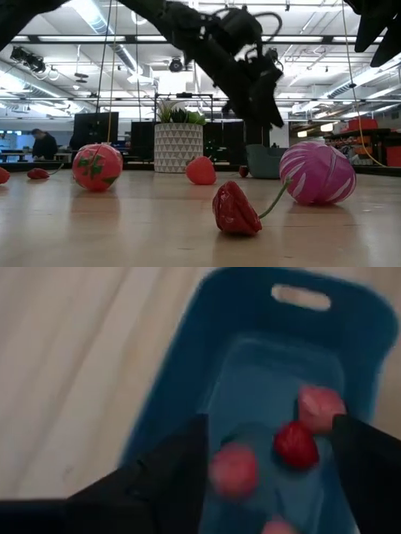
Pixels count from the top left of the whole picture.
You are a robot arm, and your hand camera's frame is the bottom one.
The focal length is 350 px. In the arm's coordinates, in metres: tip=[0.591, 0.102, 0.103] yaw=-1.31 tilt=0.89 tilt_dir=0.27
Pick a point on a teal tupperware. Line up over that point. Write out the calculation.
Teal tupperware: pixel (258, 380)
Spot straight below the gripper: (262, 495)
Gap right in the picture ≈ 0.000 m
Gap up in the picture ≈ 0.068 m
Picture right, in the arm's axes = (cos(yaw), sin(yaw)) = (cos(-1.31), sin(-1.31)) = (0.258, -0.966)
Picture up, in the arm's axes = (-sin(yaw), cos(yaw)) = (0.966, 0.258)
Move = gap right · picture right + gap up · picture up = 0.000 · (0.258, -0.966) + 0.068 · (0.966, 0.258) = (0.066, 0.018) m
New position = tip + move = (0.591, 0.102) + (0.066, 0.018) = (0.657, 0.120) m
Length of the move = √(0.066² + 0.018²) = 0.068 m
Lined up before the move (within 0.02 m)? 0.068 ≥ 0.02, so no
